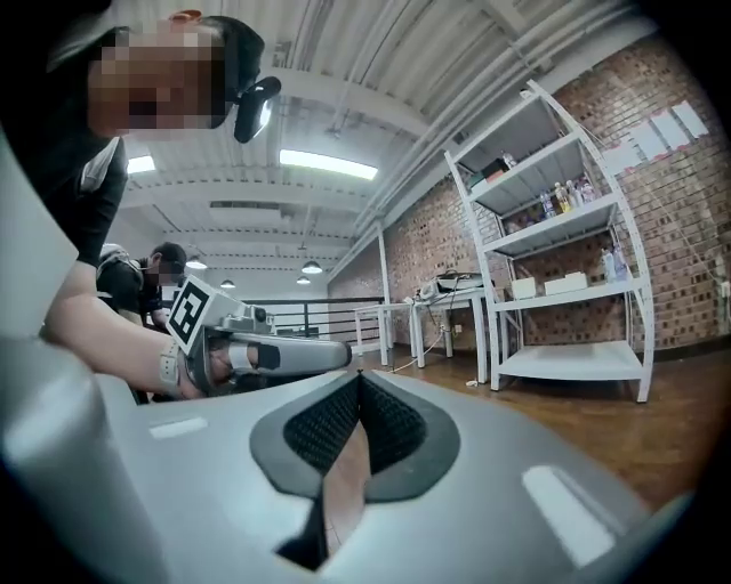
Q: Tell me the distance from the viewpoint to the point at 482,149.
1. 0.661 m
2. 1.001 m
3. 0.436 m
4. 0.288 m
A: 2
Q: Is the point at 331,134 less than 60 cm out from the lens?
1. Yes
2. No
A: 2
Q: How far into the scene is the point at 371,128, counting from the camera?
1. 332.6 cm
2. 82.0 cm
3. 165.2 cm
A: 3
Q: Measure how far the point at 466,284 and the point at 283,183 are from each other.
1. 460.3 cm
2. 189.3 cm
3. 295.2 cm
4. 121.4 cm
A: 3
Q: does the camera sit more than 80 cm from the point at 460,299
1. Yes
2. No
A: 1
